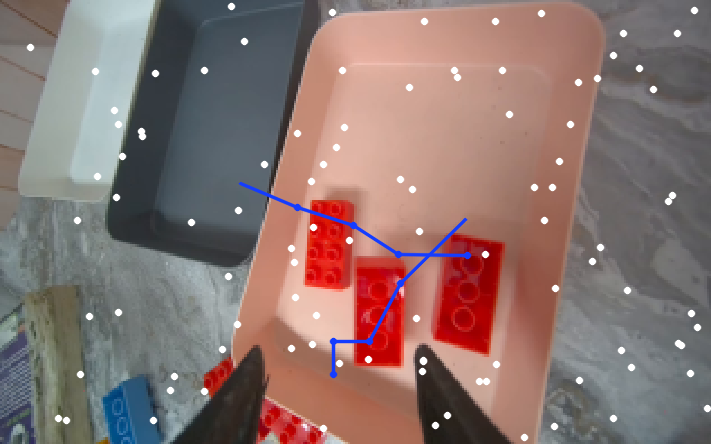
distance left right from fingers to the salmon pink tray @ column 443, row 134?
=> right: 8.5 cm
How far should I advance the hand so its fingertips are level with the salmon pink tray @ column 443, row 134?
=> about 13.9 cm
